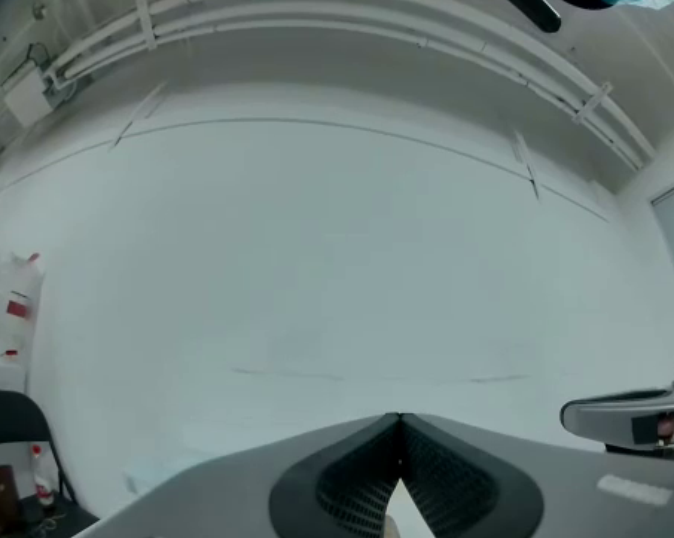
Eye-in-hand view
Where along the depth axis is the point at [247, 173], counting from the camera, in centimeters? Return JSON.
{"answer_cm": 87.4}
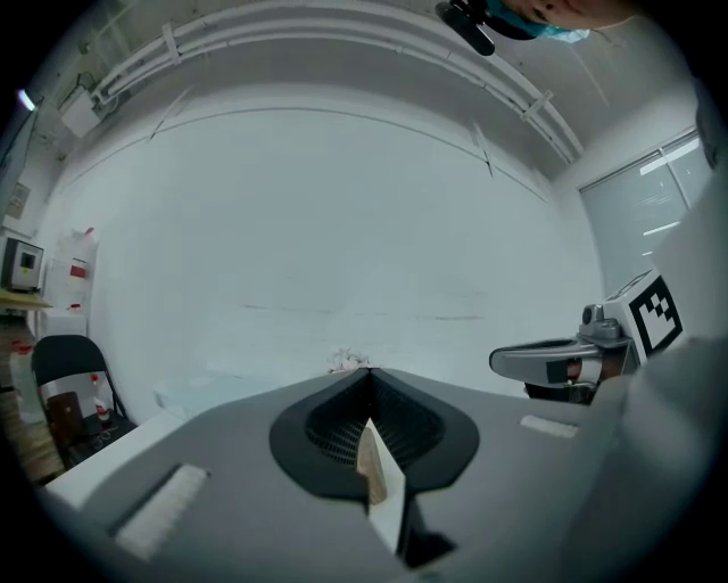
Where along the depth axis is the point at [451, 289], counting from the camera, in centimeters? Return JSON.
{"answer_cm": 69.4}
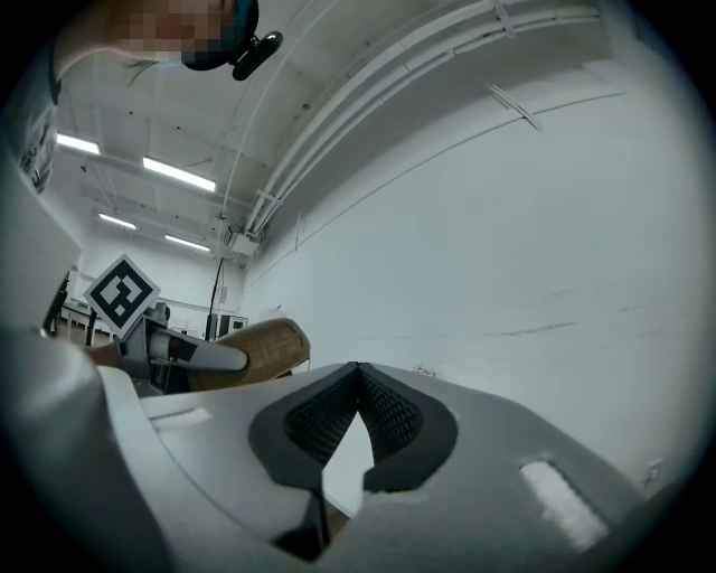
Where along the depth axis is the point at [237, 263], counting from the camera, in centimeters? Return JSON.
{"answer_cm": 464.8}
